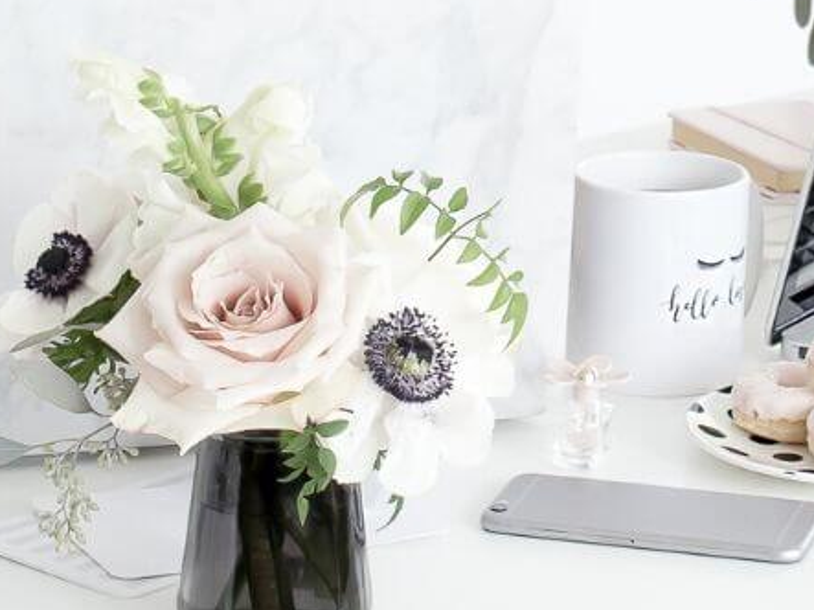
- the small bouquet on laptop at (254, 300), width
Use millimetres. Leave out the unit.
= 174
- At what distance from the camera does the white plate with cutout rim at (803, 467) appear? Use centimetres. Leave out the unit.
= 142.7
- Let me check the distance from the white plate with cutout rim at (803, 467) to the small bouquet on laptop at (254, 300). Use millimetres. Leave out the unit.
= 295
